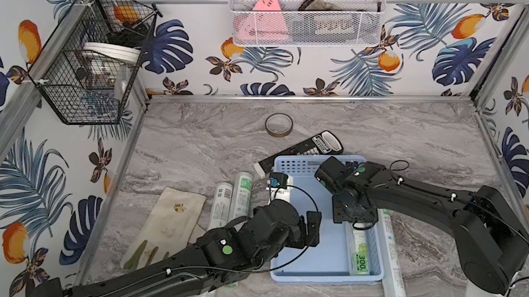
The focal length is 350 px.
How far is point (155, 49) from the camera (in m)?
1.136
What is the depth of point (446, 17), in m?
1.042
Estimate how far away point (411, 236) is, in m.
0.929
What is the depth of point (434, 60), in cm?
117.3
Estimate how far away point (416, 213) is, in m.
0.578
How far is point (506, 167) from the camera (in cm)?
112.1
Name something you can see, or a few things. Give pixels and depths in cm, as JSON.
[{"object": "white bowl in wire basket", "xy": [95, 55], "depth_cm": 79.4}, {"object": "brown item in mesh basket", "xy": [313, 2], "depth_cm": 91.6}, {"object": "pink triangular item", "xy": [267, 23], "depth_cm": 88.6}]
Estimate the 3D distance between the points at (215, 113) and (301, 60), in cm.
34.0
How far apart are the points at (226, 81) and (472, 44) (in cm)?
81.5
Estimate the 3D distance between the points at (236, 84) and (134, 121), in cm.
37.3
